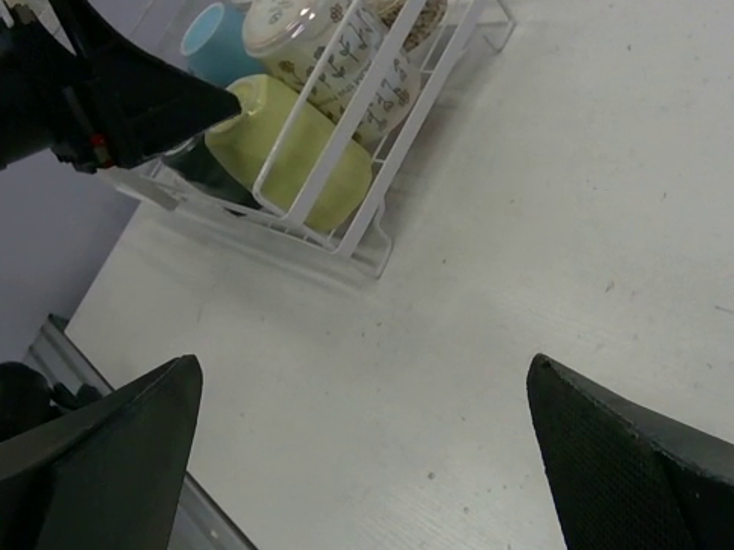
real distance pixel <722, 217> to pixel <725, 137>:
5.4 cm
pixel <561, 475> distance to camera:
12.5 cm
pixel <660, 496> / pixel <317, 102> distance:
39.3 cm
